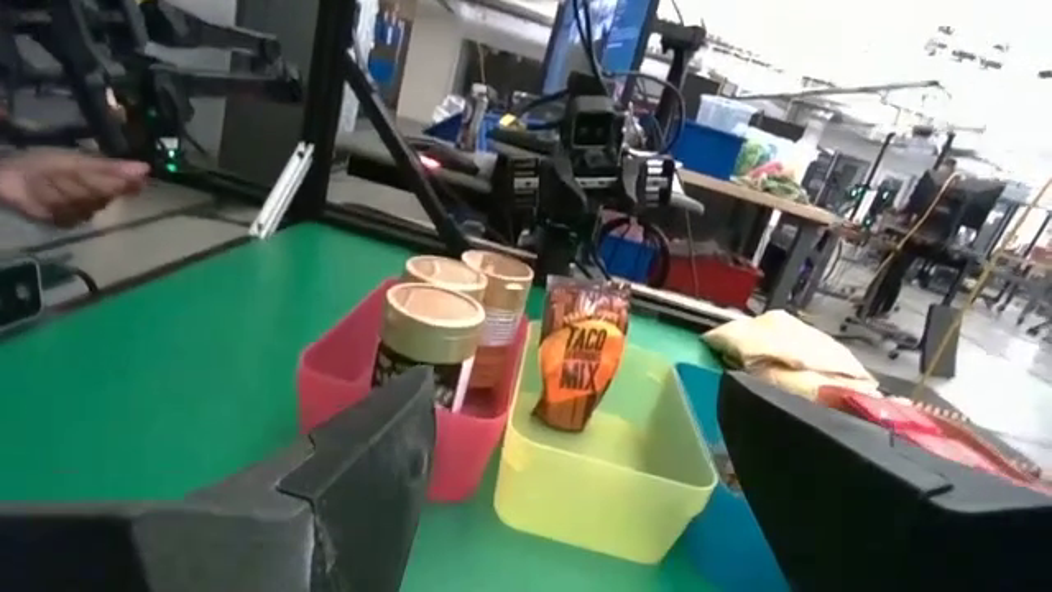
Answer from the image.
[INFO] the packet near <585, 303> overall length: 11.6cm.
